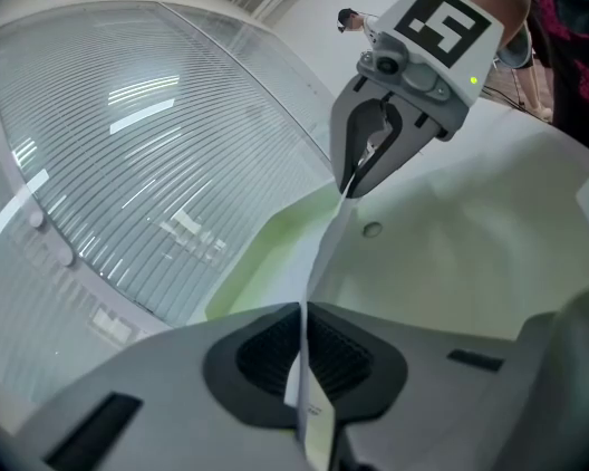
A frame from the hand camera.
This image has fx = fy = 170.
> Would point [222, 308] be more than 11cm from the camera in this shot?
Yes
> Depth of point [175, 174] from the viewer? No need to be exact.
35cm
> I'd like to know which is nearer the camera: point [335, 118] or point [278, 152].
Point [335, 118]
> Point [222, 308] is how far from point [175, 174]? No need to be exact.
33cm
> Quick one: depth of point [225, 244]? No need to be exact.
40cm
> Of point [423, 231] and point [310, 362], which lies nearer to the camera?
Point [310, 362]
> Point [310, 362] from point [225, 244], distance? No need to be exact.
36cm
> Next, the distance between point [423, 231] and point [278, 152]. No need to be exact.
64cm
